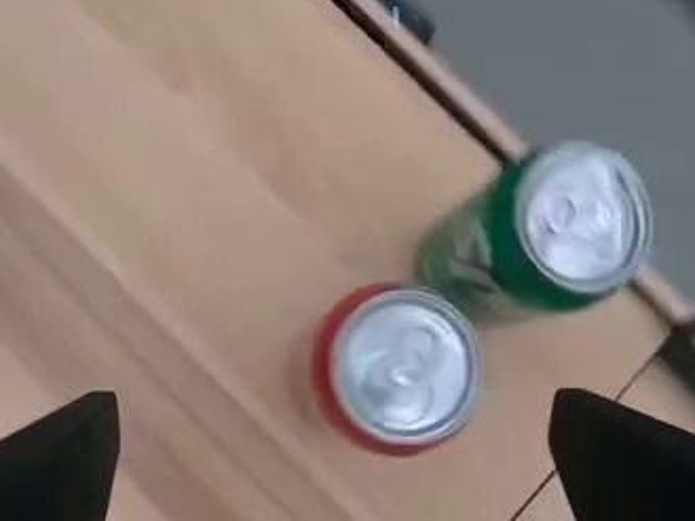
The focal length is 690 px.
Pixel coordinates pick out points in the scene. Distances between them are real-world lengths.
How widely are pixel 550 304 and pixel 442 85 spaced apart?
0.188 m

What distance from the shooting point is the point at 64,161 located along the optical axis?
35.4 cm

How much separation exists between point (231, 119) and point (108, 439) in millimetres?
297

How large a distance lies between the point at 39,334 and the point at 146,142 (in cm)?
12.7

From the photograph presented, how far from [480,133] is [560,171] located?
0.151m

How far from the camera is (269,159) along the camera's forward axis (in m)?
0.374

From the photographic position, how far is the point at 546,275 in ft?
0.849

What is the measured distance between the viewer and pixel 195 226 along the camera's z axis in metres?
0.360

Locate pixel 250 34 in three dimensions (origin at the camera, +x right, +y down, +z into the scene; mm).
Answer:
(-55, -125, 384)

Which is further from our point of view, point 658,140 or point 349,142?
point 658,140

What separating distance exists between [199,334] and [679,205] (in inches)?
46.65

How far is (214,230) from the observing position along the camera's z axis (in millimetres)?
362

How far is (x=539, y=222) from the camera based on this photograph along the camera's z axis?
0.261 meters

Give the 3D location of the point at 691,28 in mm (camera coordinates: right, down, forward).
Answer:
(648, -439, 1393)

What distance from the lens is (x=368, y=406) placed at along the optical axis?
0.238 metres

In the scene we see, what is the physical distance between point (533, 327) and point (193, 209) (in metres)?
0.195

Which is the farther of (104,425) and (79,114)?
(79,114)

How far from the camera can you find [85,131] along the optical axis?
358 millimetres

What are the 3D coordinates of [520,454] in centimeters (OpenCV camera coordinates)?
(9.1, 10.3, 36.8)

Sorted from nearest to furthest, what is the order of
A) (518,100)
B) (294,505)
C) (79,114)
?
(79,114), (294,505), (518,100)

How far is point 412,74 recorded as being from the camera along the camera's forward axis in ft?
1.338

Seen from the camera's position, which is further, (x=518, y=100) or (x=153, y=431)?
(x=518, y=100)

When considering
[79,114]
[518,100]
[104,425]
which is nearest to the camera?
[104,425]
